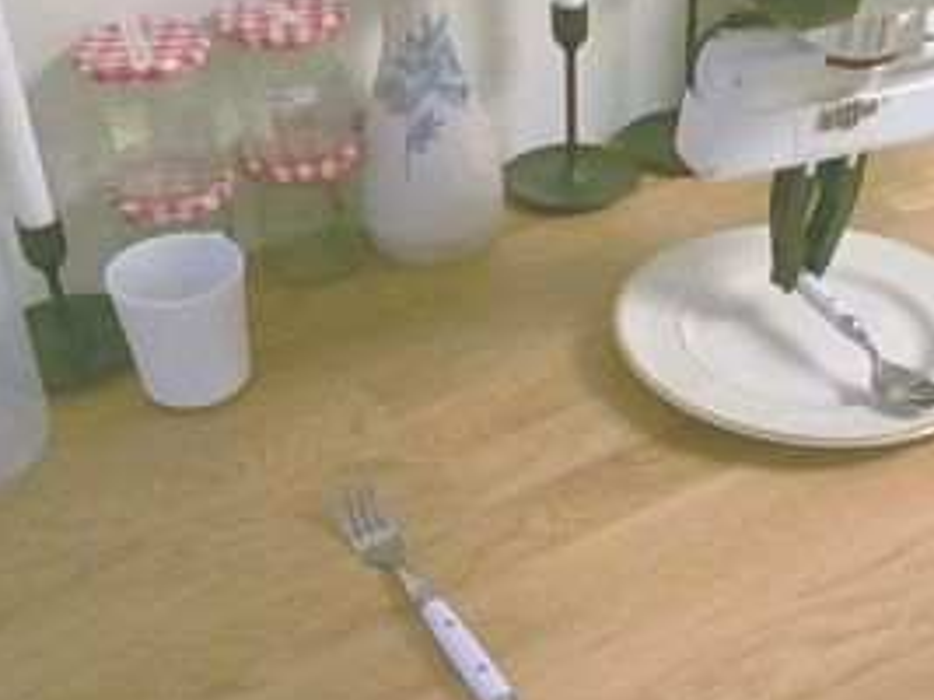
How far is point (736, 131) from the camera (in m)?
0.788
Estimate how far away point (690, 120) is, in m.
0.790
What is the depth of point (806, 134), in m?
0.812
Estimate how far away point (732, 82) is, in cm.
76.6
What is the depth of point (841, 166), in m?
0.849
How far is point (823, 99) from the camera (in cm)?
80.3
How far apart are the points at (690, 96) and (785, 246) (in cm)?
14.1
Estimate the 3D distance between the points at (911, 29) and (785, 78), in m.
0.074
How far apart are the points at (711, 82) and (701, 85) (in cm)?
0.8
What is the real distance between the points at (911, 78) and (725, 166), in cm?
13.1
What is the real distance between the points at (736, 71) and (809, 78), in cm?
5.2
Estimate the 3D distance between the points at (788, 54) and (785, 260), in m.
0.158
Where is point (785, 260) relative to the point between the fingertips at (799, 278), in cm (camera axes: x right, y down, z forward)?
-1.2, -1.0, -1.6
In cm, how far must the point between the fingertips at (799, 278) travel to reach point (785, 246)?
3.2
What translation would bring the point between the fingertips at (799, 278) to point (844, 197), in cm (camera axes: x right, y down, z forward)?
2.1, -4.7, -4.0
